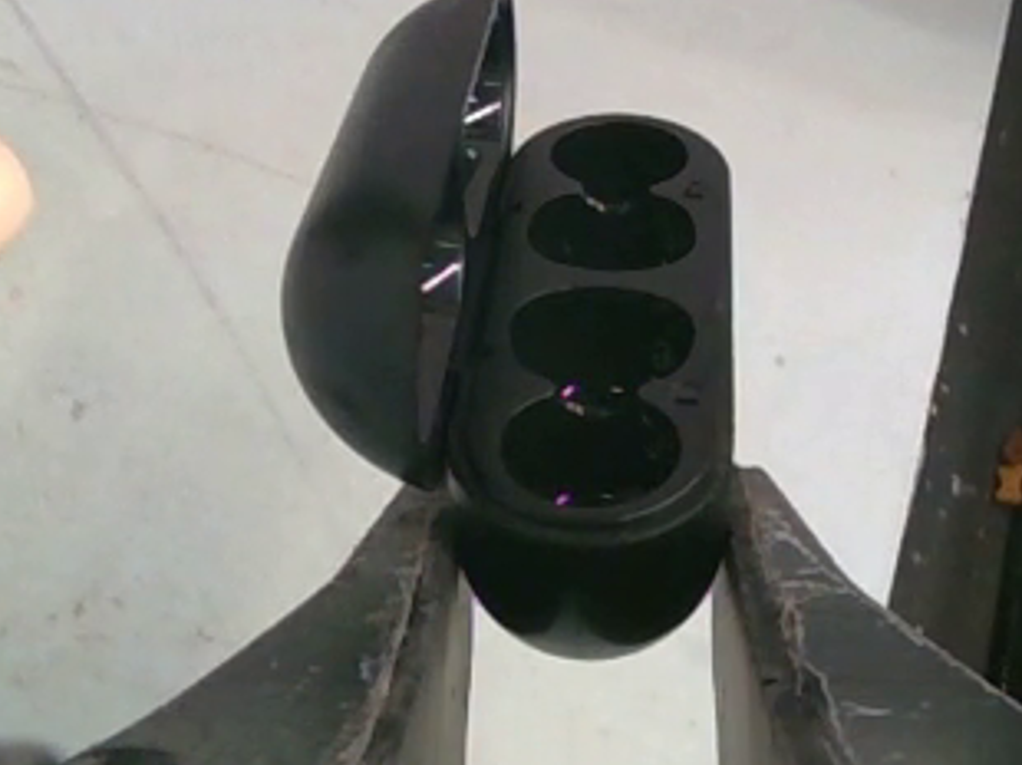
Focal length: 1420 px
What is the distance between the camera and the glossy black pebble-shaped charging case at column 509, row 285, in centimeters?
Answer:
12.6
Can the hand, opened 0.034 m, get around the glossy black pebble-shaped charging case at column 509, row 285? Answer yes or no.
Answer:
no
